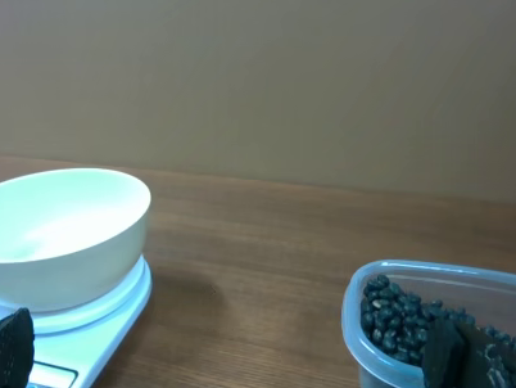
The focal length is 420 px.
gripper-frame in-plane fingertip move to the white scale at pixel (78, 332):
left by 0.124 m and down by 0.168 m
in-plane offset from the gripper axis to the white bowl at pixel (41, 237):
left by 0.191 m and down by 0.143 m
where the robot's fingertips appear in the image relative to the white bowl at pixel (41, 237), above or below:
below
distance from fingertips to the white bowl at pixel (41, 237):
0.362 m
